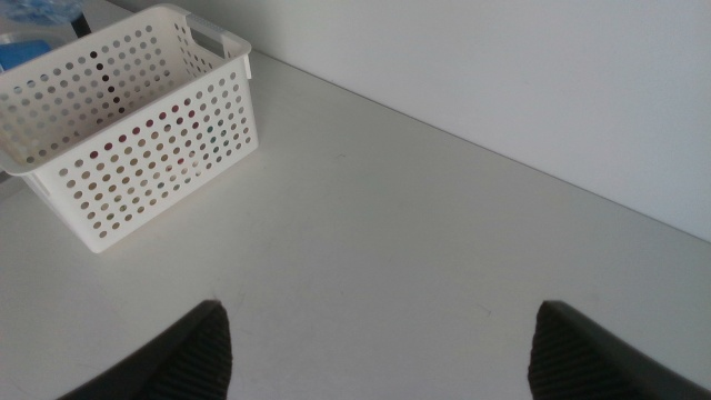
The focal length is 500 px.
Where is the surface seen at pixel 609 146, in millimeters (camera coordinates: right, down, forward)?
(273, -57, 543)

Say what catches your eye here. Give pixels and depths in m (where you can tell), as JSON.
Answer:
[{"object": "bottle", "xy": [44, 9]}, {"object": "dustbin", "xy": [144, 122], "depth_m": 0.501}]

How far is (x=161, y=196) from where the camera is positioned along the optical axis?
1.915ft

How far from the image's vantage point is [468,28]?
1.830ft

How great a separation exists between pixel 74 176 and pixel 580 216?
0.53 m

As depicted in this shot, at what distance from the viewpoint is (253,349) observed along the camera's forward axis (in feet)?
1.59

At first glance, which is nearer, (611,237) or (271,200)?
(611,237)

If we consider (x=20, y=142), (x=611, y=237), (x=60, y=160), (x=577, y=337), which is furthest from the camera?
(x=20, y=142)

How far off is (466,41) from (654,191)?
0.860 ft

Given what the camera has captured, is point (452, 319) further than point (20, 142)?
No

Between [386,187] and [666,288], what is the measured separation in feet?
1.03

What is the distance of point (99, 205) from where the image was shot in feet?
1.70

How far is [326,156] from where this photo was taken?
2.184 ft

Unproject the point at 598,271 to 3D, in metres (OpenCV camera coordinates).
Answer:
(0.251, 0.075, 0.522)

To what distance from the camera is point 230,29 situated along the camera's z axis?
0.86 m

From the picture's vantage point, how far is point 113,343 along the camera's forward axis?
1.636 feet

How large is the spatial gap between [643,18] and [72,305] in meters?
0.62

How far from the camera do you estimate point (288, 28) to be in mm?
756
